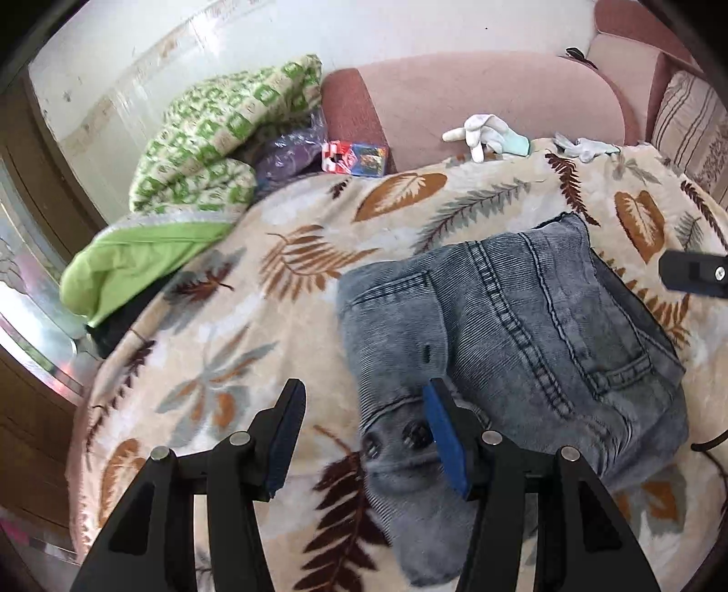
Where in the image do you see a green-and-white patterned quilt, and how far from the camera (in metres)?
(213, 136), 0.350 m
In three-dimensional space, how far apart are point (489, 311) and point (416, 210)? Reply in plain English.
Roughly 0.221 m.
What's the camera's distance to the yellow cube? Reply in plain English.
I can't spot any yellow cube.
